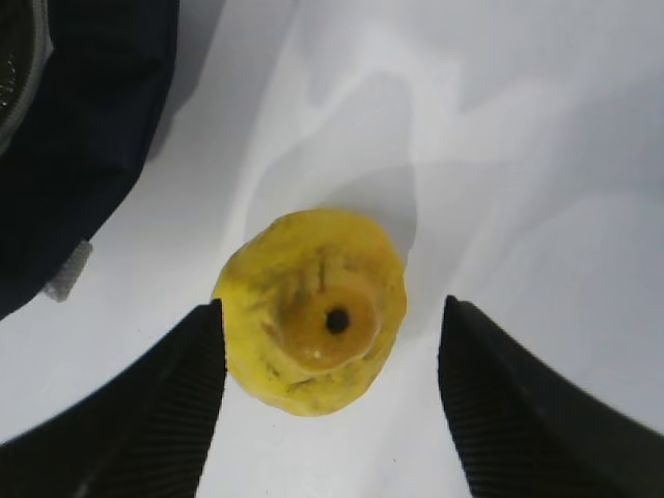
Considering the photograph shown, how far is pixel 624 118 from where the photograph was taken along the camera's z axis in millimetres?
203

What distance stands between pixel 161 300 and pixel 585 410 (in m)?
0.192

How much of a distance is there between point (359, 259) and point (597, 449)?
0.112 metres

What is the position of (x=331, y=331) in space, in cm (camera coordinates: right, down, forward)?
(-0.1, 2.8, 14.1)

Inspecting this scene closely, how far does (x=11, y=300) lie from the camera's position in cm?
16.7

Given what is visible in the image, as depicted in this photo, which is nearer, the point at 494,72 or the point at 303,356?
the point at 303,356

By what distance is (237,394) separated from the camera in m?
0.232

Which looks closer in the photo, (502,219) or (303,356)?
(303,356)

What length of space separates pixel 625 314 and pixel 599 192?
5.2 centimetres

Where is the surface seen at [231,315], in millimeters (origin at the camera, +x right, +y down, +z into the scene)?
(-35, 29, 173)

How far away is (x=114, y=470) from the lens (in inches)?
2.48

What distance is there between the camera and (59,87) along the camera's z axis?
0.184 metres

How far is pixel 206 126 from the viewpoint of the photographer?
0.217m

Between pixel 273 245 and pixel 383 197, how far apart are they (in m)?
0.060

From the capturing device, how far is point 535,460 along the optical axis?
7.1 cm

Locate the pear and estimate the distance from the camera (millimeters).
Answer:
[311,310], 143 millimeters

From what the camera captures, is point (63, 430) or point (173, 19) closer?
point (63, 430)

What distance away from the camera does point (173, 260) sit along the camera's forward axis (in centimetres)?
22.7
